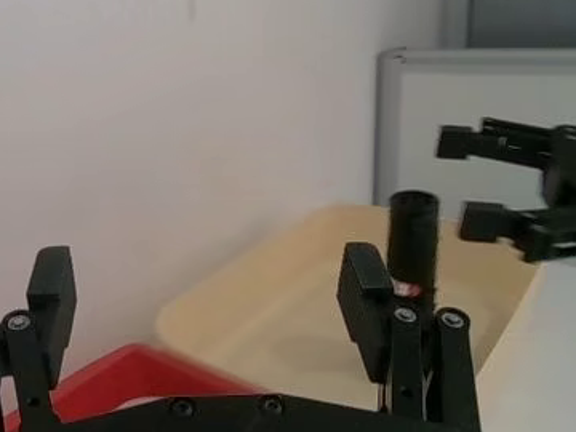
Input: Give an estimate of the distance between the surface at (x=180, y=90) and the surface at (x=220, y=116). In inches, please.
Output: 3 inches
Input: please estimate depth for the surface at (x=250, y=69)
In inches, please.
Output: 29 inches
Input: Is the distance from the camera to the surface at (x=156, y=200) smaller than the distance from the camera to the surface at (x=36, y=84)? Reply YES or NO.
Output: NO
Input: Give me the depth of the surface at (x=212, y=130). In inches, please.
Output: 27 inches
